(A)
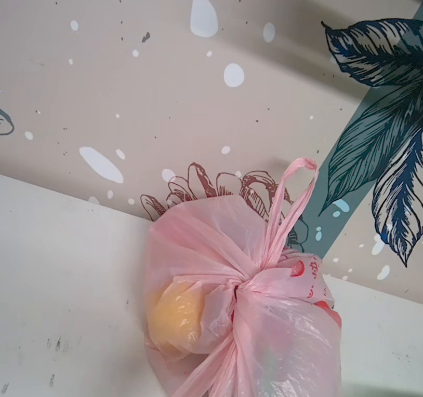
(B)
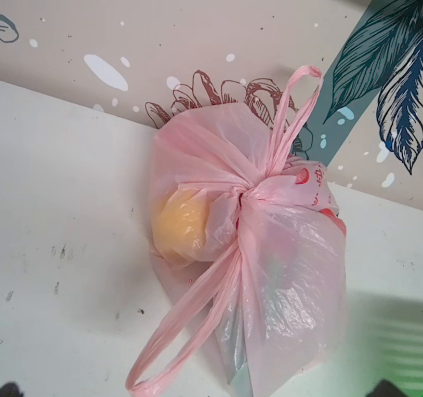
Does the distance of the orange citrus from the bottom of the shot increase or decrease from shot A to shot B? increase
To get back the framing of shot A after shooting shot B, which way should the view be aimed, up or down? up
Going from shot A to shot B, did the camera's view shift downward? yes
